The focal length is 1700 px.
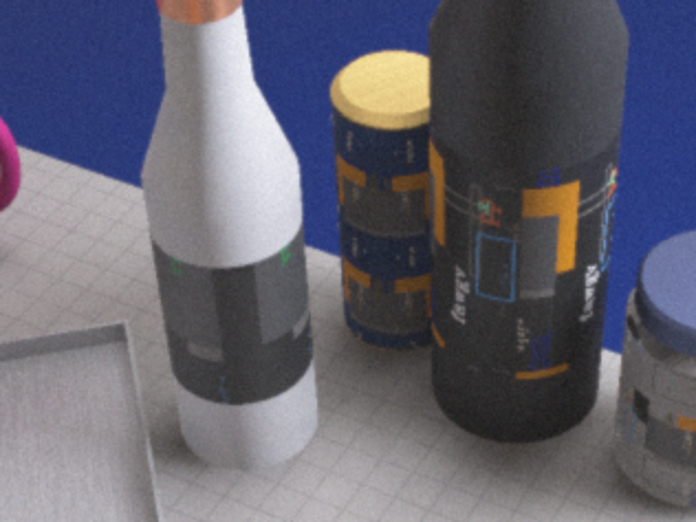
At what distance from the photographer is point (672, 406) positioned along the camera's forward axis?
664 millimetres

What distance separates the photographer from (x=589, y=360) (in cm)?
72.3

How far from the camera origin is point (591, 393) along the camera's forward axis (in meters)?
0.74

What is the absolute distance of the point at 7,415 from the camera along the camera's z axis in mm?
760

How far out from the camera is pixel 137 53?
2.24m

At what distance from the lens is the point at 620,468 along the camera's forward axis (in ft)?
2.37

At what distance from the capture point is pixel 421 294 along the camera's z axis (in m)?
0.76

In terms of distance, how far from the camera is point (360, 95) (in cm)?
70.7

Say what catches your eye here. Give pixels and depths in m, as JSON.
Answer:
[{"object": "bottle", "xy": [225, 225], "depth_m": 0.645}]
